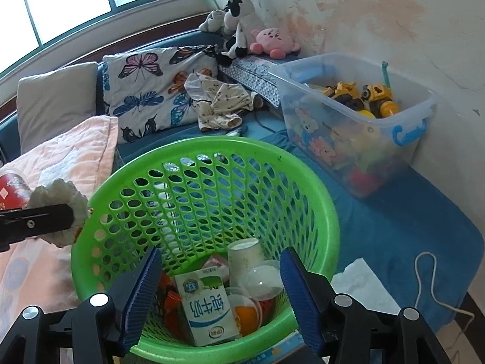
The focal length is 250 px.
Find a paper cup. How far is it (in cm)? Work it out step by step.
Location: (244, 252)
Endpoints: (228, 263), (264, 260)
Size in the image = sqrt((264 - 228)**2 + (263 - 260)**2) = 36 px
True size ~ 5.7 cm
Depth = focal length * true size / size in the image = 250 * 5.7 / 36 = 39.6 cm
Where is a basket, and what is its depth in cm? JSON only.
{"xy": [188, 198], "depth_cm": 37.3}
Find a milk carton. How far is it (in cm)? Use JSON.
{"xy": [206, 305], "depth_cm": 31.0}
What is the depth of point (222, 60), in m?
1.149
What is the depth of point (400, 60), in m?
0.500
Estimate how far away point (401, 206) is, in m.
0.518
